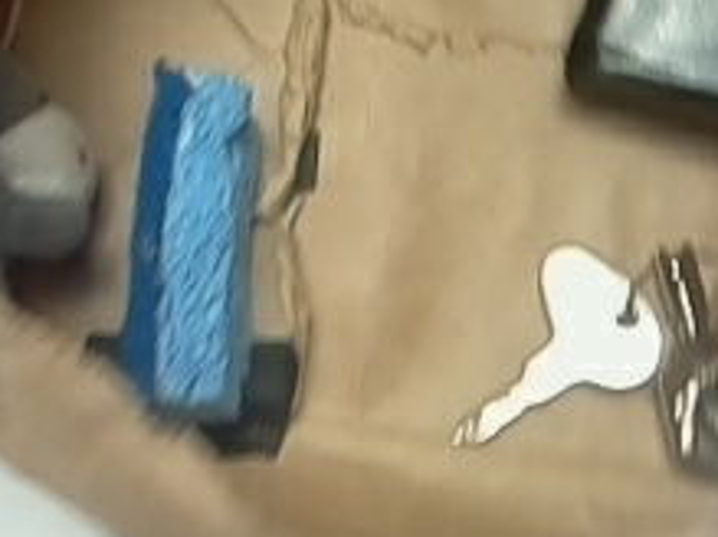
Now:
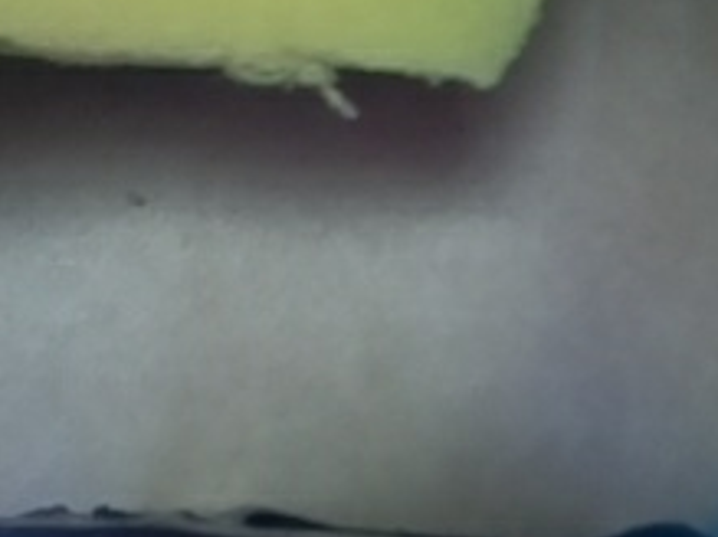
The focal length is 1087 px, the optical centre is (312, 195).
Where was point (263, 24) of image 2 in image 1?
out of view
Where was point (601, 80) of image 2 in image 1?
out of view
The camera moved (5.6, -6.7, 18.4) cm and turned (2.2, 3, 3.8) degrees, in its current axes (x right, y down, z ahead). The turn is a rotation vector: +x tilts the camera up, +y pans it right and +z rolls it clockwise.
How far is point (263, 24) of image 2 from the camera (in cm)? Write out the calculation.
Same point in image 1: out of view, so can't triangulate
Depth ~ 5.9 cm
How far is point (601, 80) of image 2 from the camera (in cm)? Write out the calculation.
Same point in image 1: out of view, so can't triangulate
Depth ~ 8.5 cm
